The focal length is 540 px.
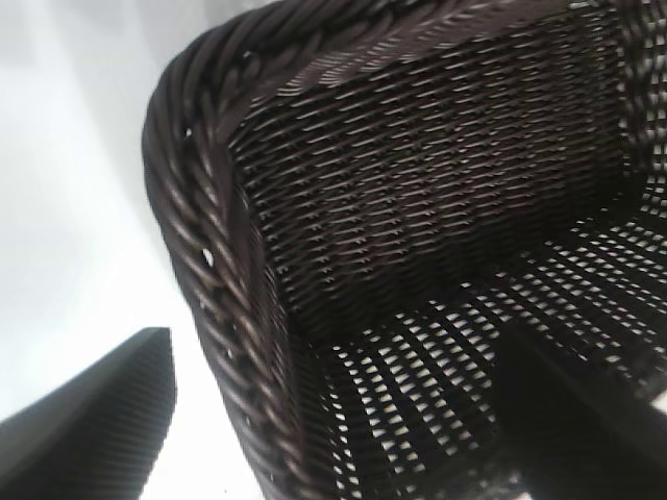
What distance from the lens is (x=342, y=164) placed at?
270mm

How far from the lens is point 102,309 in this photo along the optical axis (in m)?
0.240

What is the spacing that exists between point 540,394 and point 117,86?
19.9 centimetres

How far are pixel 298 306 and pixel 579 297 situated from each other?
0.152 m

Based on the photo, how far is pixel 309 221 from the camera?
26.9 cm

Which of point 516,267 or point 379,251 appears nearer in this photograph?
point 379,251

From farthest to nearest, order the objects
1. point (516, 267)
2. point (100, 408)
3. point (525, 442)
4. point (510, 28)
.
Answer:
point (516, 267)
point (510, 28)
point (525, 442)
point (100, 408)

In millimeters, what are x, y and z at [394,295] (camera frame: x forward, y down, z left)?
(300, 33, -30)

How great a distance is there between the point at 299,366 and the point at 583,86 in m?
0.226

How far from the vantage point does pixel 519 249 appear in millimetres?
323

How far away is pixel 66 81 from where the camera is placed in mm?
216

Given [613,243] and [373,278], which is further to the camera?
[613,243]

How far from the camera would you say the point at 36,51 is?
0.688ft

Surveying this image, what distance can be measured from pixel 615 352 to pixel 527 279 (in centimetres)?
6.5

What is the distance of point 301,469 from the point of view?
7.82 inches

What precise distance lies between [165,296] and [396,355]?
12.5cm

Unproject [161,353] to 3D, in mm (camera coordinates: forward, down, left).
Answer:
(110, 24, 36)

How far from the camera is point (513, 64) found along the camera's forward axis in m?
0.294

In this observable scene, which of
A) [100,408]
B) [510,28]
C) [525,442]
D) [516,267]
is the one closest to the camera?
[100,408]

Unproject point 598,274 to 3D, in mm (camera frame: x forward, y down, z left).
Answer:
(306, 21, -146)

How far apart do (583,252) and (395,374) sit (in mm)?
139

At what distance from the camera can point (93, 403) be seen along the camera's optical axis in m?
0.084

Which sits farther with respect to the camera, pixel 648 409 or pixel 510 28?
pixel 510 28
